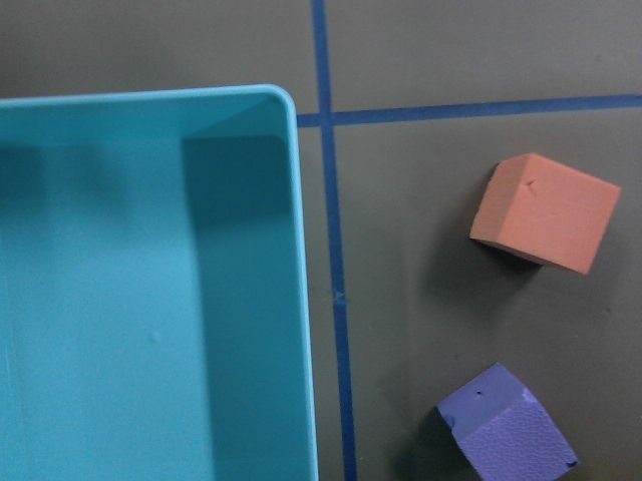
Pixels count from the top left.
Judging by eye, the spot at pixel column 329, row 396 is thirty-seven centimetres from the camera.
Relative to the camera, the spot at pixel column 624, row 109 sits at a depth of thirty-five centimetres.
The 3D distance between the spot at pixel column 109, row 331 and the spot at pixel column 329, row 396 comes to eighteen centimetres.
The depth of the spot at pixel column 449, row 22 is thirty-four centimetres.
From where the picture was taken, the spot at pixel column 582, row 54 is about thirty-five centimetres away.
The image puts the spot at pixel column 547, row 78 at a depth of thirty-five centimetres.
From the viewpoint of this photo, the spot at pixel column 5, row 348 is thirty-five centimetres away.
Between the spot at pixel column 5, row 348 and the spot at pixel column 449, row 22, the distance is forty-one centimetres.
